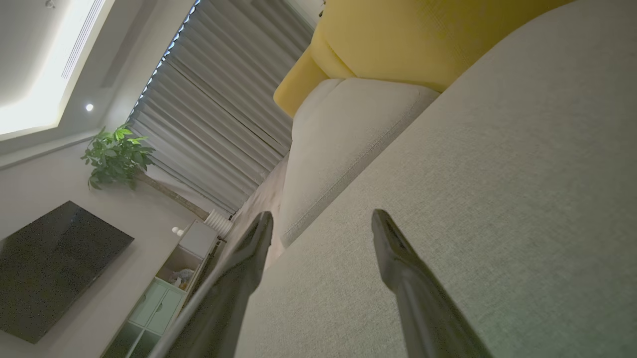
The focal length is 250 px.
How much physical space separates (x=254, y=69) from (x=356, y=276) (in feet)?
11.828

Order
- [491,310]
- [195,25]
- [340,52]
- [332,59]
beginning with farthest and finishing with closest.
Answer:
[195,25]
[332,59]
[340,52]
[491,310]

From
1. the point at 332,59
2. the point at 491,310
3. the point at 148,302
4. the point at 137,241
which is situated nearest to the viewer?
the point at 491,310

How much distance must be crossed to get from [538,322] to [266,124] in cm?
371.3

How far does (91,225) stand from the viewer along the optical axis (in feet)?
7.594

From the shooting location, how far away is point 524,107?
0.734 ft

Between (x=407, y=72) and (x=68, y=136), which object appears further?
(x=68, y=136)

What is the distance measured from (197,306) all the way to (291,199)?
0.661 meters

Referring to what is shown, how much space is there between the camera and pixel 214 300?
66 millimetres

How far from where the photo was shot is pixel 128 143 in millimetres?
2943

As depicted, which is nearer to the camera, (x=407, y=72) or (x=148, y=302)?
(x=407, y=72)

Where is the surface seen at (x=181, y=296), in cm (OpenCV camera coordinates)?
(-124.6, 89.1, 221.3)

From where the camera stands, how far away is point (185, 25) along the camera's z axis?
2991 millimetres

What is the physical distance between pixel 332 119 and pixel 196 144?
10.910 feet

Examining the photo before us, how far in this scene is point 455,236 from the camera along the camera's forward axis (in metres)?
0.196

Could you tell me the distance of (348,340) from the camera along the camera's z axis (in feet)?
0.699

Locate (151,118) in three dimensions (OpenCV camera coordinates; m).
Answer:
(-2.369, -1.144, 3.420)

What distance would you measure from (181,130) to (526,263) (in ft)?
13.431

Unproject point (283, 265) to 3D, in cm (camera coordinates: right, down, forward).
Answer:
(-6.0, 11.5, 42.6)

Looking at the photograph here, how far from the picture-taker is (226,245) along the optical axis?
305.1 cm

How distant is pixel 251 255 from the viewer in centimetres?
8.2

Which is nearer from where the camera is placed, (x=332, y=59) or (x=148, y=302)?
(x=332, y=59)

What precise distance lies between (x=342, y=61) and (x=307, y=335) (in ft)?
5.130
